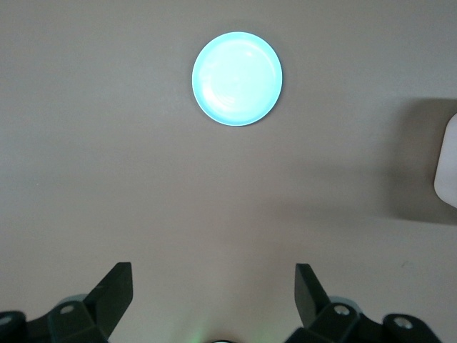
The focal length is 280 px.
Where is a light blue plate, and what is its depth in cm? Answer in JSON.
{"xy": [237, 74], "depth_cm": 57.4}
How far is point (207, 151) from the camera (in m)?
0.62
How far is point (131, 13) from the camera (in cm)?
58.2
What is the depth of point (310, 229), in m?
0.62
